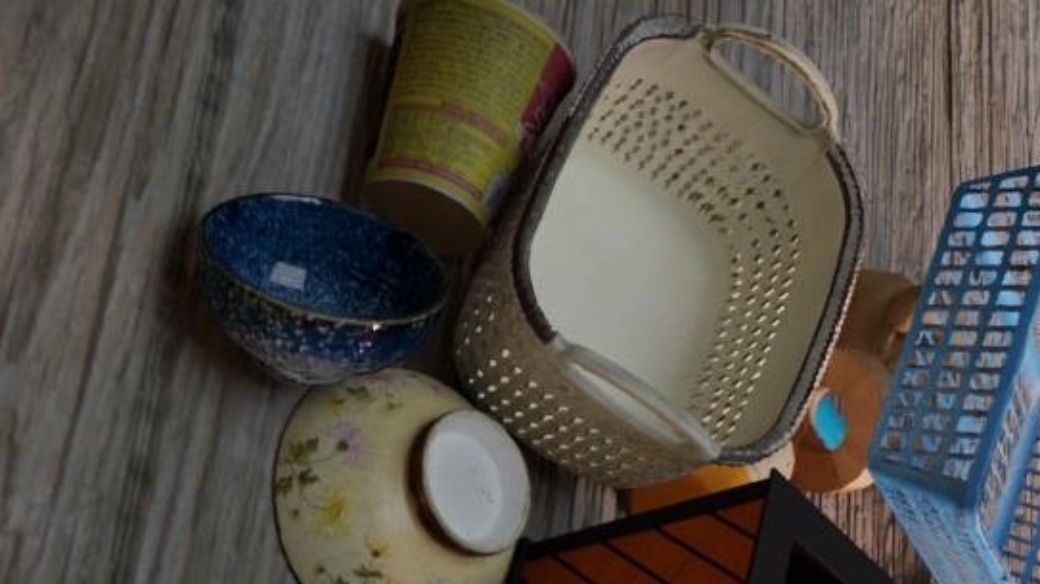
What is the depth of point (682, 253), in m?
0.87
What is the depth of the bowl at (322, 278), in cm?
81.3
